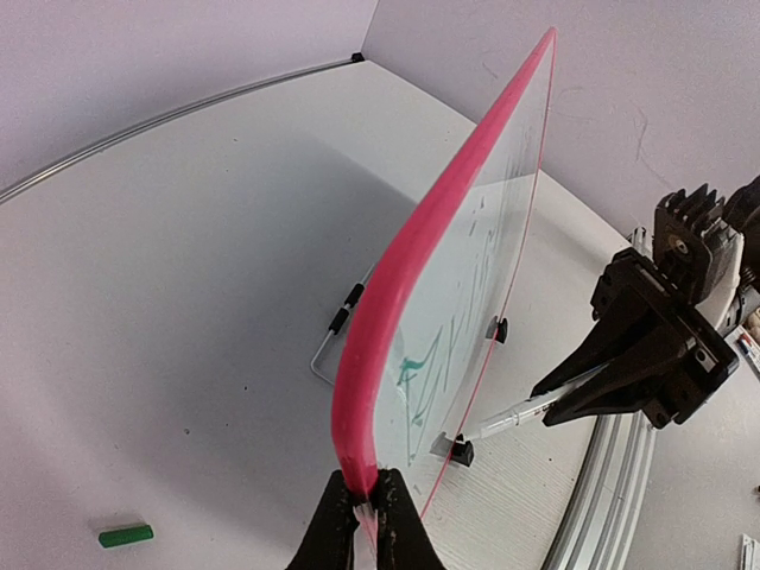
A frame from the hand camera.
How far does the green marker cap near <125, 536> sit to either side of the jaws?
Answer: The left/right displacement of the green marker cap near <125, 536> relative to the tool tip is 182 mm left.
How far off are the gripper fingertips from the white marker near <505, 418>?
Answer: From the fingertips, the distance to the white marker near <505, 418> comes to 109 mm.
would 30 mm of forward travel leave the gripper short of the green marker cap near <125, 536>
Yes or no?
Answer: yes
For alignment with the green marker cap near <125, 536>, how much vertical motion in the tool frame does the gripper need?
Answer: The TCP, moving up or down in the tool frame to center on the green marker cap near <125, 536>, needs to go 180 mm down.
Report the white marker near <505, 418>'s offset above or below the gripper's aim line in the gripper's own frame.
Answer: The TCP, moving up or down in the tool frame to center on the white marker near <505, 418>, needs to go 51 mm down.
